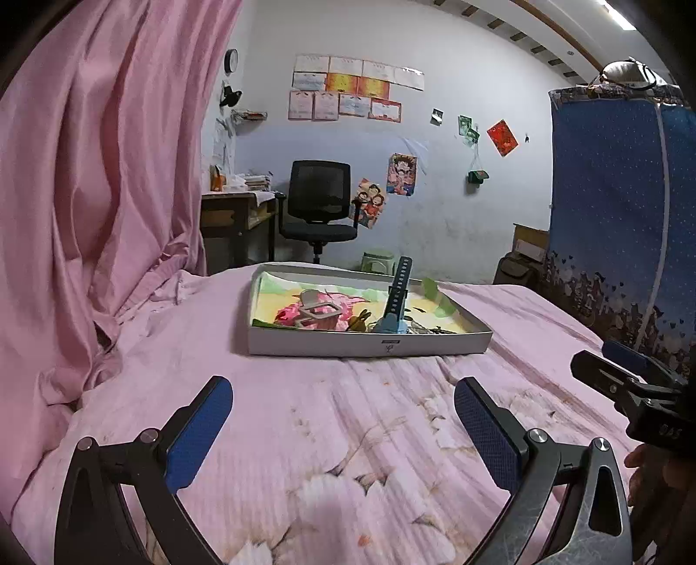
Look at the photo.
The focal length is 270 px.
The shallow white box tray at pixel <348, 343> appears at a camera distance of 1.0 ft.
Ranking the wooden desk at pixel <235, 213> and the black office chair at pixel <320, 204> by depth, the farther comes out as the black office chair.
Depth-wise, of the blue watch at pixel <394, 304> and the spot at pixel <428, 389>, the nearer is the spot at pixel <428, 389>.
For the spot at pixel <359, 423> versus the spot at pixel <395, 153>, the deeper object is the spot at pixel <395, 153>.
